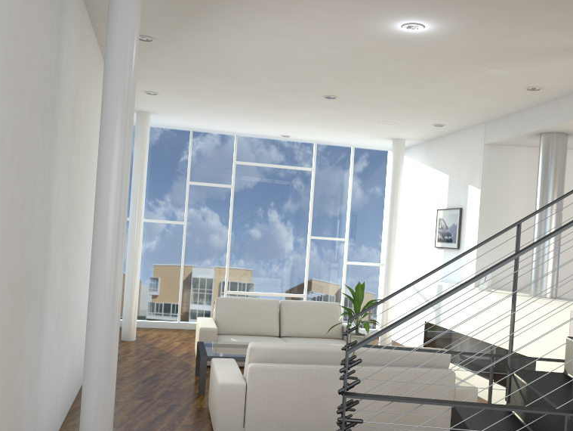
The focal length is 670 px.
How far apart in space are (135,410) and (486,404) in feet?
9.45

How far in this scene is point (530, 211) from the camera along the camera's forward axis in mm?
6243

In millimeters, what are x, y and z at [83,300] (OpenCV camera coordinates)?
(-1414, 594, 4714)

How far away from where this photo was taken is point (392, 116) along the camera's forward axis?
633cm

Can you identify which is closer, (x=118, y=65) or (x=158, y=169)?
(x=118, y=65)

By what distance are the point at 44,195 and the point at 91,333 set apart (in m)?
0.65

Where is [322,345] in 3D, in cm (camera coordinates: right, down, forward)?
(22, 78, 397)

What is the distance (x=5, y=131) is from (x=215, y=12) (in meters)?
1.90

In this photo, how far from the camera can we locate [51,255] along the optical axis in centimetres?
320

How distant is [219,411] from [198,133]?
4993 mm

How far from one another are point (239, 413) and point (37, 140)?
1957 mm

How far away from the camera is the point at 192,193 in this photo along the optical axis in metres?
8.24

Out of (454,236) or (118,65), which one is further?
(454,236)

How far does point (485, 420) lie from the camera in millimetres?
2673

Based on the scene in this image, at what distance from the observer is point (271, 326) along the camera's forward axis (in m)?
6.51

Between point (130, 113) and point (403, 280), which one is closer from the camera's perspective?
point (130, 113)

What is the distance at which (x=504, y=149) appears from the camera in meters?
6.29

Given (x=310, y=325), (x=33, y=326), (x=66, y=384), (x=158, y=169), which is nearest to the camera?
(x=33, y=326)

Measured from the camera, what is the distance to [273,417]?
3.83 meters

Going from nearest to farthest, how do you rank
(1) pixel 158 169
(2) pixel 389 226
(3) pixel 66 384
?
(3) pixel 66 384 → (2) pixel 389 226 → (1) pixel 158 169

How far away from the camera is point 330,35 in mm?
4017

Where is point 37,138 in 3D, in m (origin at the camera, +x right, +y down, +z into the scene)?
(-0.97, -0.30, 2.67)

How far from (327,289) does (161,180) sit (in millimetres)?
2467
